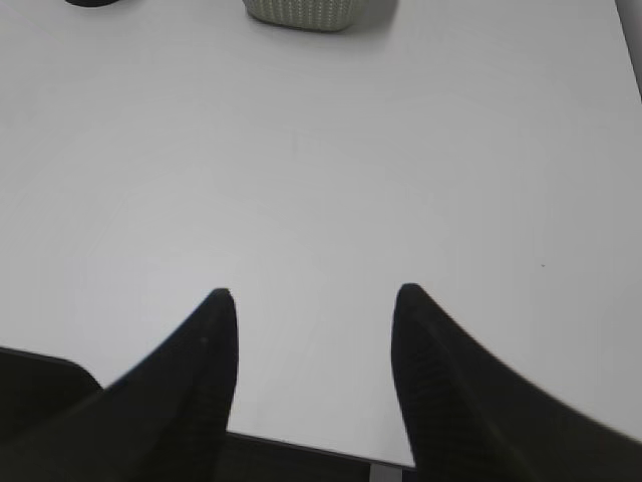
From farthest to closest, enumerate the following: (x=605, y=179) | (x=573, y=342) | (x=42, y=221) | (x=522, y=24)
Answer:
(x=522, y=24) > (x=605, y=179) > (x=42, y=221) > (x=573, y=342)

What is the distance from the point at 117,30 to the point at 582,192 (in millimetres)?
458

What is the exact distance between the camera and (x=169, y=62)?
472 millimetres

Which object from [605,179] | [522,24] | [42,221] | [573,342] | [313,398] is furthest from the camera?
[522,24]

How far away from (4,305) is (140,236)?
0.097 meters

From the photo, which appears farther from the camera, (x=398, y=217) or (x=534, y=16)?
(x=534, y=16)

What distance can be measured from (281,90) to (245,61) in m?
0.053

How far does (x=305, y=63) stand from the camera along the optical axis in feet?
1.582

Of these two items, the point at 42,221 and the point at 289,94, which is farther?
the point at 289,94

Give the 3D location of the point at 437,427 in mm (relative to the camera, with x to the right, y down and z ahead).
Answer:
(20, 36, 88)

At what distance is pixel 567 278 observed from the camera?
36.9cm

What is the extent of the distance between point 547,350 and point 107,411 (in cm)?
32.9

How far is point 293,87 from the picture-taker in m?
0.463

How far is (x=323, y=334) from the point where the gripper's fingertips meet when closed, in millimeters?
220

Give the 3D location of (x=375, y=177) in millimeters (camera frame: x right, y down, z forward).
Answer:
(44, -38, 411)

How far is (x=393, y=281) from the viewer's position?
360 millimetres

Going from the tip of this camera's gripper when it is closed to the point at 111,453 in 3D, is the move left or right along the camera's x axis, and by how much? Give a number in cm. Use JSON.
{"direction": "left", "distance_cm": 2.4}

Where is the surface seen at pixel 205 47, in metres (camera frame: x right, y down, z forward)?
(-0.116, -0.172, 0.486)

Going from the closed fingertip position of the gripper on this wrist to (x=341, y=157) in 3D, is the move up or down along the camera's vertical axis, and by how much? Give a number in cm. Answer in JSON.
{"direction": "up", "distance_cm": 8.1}

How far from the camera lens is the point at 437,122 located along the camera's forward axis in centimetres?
44.9

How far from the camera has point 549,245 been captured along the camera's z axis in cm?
38.4

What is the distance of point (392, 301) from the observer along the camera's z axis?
1.151 feet

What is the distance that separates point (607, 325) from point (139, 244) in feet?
1.118

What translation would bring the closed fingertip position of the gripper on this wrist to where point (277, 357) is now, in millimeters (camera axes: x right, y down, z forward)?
(-29, 64, 204)

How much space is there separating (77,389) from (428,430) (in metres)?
0.281

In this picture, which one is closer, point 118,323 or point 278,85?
point 118,323

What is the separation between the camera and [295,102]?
453 mm
